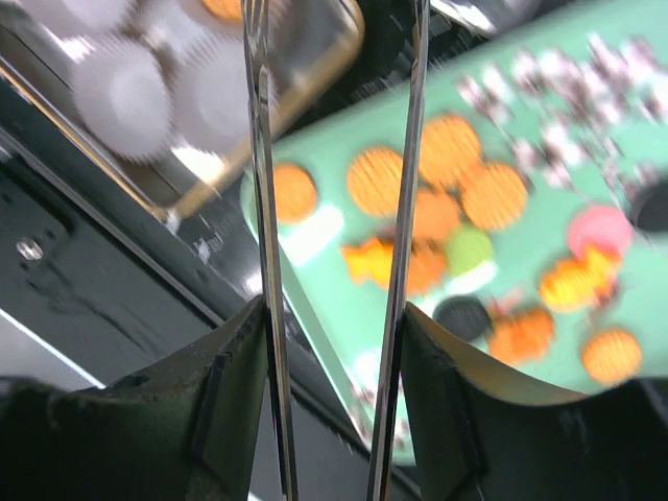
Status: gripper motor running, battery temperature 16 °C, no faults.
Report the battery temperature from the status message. 16 °C
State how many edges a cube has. A cube has twelve edges.
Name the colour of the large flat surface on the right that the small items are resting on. It is a pale mint green.
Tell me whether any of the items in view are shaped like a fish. Yes, there are orange items shaped like a fish.
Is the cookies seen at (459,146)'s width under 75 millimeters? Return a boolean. true
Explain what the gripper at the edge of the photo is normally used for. It is normally used for grasping and picking up objects.
